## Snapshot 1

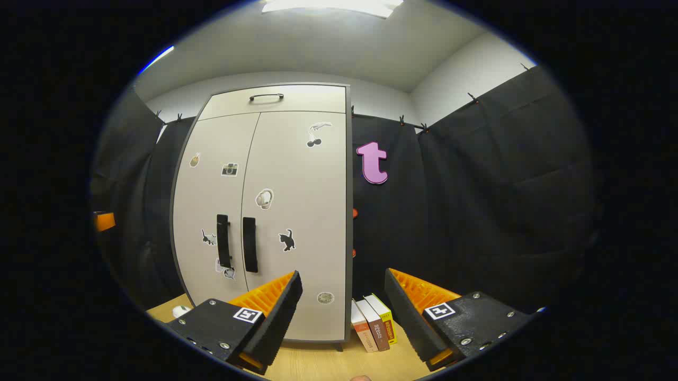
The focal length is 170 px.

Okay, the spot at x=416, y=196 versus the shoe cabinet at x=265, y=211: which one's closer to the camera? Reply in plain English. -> Of the spot at x=416, y=196 and the shoe cabinet at x=265, y=211, nearest the camera position is the shoe cabinet at x=265, y=211.
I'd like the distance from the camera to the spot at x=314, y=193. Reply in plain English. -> Measured from the camera, the spot at x=314, y=193 is 15.8 inches away.
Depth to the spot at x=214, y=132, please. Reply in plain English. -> The spot at x=214, y=132 is at a depth of 15.8 inches.
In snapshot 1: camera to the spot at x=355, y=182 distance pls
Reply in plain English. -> Seen from the camera, the spot at x=355, y=182 lies at a depth of 34.4 inches.
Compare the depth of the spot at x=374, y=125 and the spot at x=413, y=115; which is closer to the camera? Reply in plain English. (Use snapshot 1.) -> Of the two, the spot at x=374, y=125 and the spot at x=413, y=115, the one nearest the camera is the spot at x=374, y=125.
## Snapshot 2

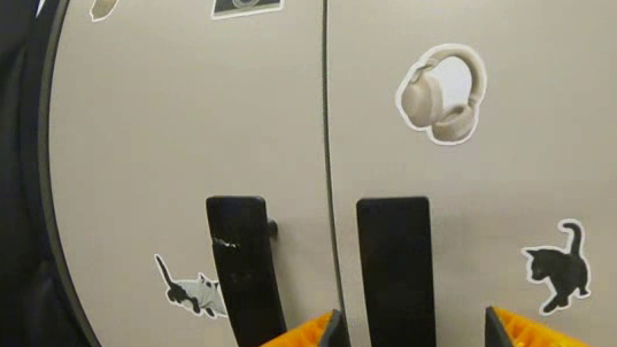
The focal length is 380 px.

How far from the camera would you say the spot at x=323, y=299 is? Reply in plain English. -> The estimated depth of the spot at x=323, y=299 from the camera is 7.8 inches.
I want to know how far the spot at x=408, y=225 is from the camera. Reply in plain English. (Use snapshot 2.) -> The spot at x=408, y=225 has a depth from the camera of 6.0 inches.
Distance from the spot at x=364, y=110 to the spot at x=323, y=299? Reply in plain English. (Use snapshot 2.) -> The distance separating the spot at x=323, y=299 and the spot at x=364, y=110 is roughly 4.7 inches.
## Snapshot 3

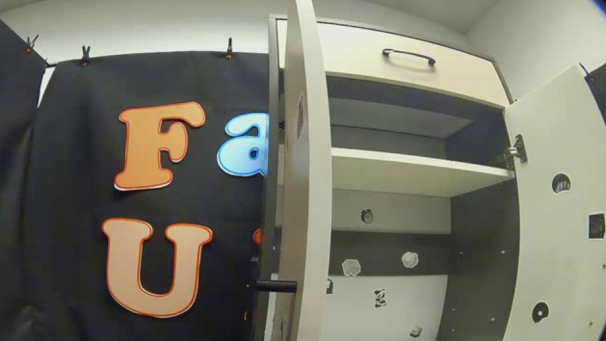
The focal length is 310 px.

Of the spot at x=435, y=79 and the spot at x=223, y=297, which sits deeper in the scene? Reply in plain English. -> From the camera's viewpoint, the farther of the spot at x=435, y=79 and the spot at x=223, y=297 is the spot at x=435, y=79.
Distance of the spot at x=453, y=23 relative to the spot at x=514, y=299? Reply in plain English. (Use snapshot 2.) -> Going straight from the spot at x=514, y=299 to the spot at x=453, y=23 covers 6.8 inches.
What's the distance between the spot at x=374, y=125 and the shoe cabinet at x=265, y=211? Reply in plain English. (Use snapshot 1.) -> The distance from the spot at x=374, y=125 to the shoe cabinet at x=265, y=211 is 36.2 inches.
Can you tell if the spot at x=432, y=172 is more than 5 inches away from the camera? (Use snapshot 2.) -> yes
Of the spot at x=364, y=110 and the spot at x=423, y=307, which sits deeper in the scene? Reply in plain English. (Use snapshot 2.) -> Of the pair the spot at x=364, y=110 and the spot at x=423, y=307, the one farther out is the spot at x=364, y=110.
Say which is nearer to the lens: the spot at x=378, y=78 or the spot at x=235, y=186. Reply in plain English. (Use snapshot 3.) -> Of the spot at x=378, y=78 and the spot at x=235, y=186, the lower depth value goes to the spot at x=235, y=186.
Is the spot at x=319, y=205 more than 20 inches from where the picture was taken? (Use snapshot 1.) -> no
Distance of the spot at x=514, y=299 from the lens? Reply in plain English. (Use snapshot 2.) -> The scene depth at the spot at x=514, y=299 is 6.5 inches.
